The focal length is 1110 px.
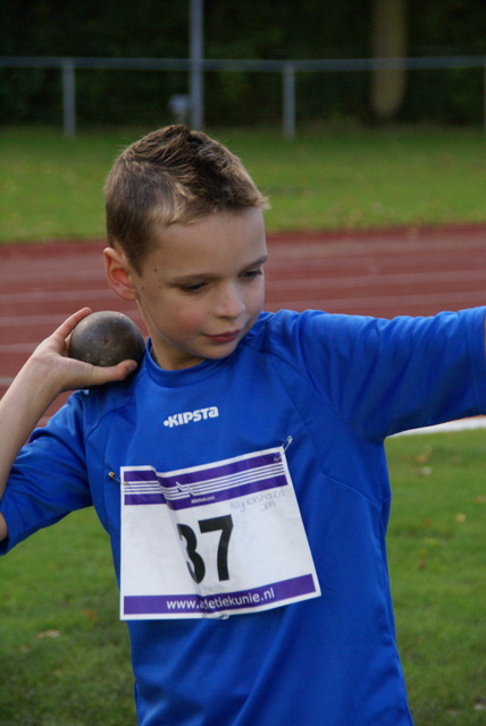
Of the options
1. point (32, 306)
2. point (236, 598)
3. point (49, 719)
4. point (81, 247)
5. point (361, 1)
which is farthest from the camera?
point (361, 1)

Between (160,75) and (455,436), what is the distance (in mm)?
23000

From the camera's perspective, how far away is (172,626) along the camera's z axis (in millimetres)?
2145

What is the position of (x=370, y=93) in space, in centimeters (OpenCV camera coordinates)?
(339, -716, 2939)

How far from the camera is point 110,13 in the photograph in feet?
99.0

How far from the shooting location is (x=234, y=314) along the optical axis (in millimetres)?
1999

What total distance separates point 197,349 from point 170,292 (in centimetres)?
12

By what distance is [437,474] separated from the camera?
20.1 feet

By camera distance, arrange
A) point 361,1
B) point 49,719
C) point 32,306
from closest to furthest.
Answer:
point 49,719, point 32,306, point 361,1

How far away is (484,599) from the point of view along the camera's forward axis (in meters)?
4.61

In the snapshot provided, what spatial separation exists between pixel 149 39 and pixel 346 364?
97.7 feet

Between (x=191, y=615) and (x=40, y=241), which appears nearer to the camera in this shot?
(x=191, y=615)

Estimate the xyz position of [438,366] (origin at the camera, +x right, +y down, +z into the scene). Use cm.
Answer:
(34, 1, 190)

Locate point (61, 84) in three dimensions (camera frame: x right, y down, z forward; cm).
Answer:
(-466, -718, 2852)

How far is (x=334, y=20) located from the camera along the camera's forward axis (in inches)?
1207

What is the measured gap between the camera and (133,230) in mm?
2084

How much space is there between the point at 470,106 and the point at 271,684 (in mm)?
28630

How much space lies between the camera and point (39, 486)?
7.52 feet

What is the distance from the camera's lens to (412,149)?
25.5 meters

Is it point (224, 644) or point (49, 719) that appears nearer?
point (224, 644)

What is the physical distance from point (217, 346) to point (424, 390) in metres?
0.40

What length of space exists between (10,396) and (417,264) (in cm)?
1134
